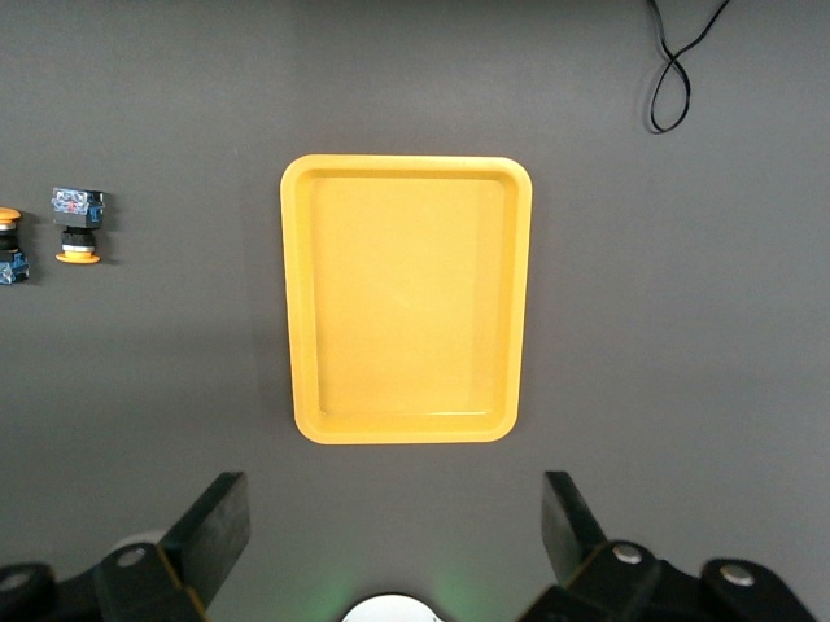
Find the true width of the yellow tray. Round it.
26 centimeters.

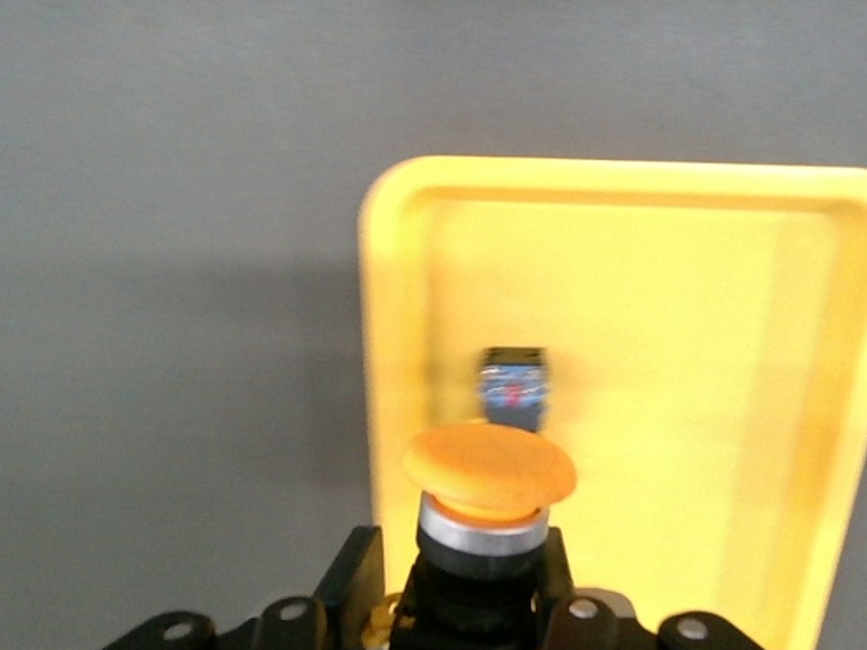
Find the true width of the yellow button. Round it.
4 centimeters.

